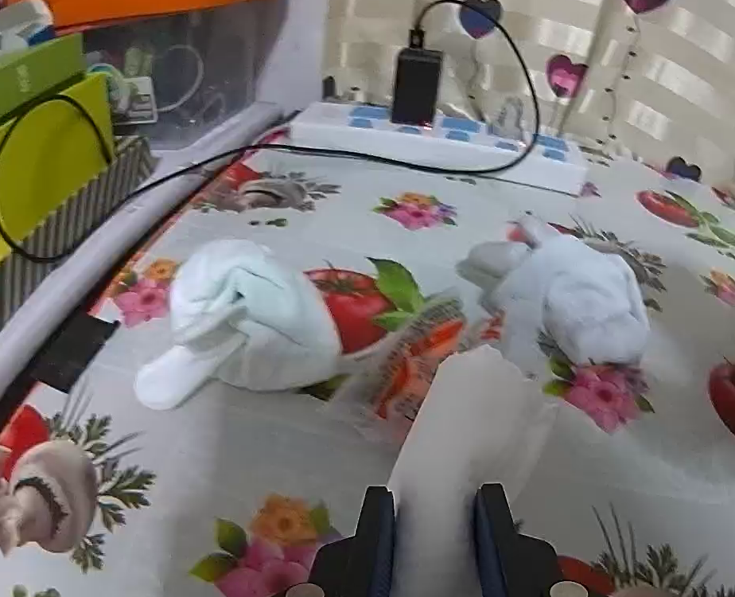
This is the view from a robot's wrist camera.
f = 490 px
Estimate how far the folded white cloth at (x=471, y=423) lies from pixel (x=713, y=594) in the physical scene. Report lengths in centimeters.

13.3 cm

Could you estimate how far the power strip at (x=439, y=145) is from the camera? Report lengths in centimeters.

39.5 cm

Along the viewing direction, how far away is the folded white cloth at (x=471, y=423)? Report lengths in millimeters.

130 mm

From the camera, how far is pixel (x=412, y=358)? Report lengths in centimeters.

19.4 cm

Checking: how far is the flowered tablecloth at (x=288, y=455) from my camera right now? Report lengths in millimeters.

185 mm

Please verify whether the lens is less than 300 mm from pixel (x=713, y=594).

yes

